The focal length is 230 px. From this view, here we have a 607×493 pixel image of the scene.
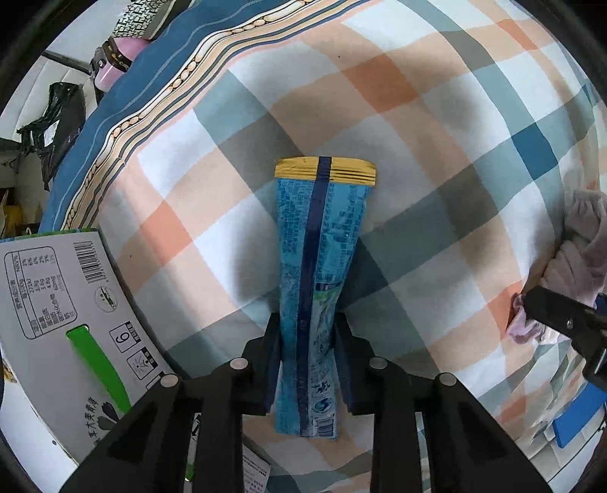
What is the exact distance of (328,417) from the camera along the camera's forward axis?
0.345ft

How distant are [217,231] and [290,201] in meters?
0.035

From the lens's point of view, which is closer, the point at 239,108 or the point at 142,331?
the point at 239,108

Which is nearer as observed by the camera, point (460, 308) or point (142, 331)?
point (460, 308)

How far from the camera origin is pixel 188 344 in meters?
0.110

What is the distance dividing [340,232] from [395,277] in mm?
29

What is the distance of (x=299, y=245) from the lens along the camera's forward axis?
0.292 ft

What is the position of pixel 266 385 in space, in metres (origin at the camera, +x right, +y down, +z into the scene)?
(-0.013, 0.042, 0.069)

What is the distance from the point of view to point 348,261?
0.089m

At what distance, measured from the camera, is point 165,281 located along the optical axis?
104 millimetres

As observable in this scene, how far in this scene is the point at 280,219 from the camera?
8.7 cm

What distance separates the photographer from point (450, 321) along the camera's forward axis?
0.091 meters

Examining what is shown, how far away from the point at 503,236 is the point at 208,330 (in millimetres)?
151

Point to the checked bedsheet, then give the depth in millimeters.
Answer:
(417, 113), 75 millimeters

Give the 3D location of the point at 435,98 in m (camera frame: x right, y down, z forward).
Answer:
(0.056, -0.069, 0.072)

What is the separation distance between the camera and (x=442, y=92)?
70 mm

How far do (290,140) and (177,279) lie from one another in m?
0.083
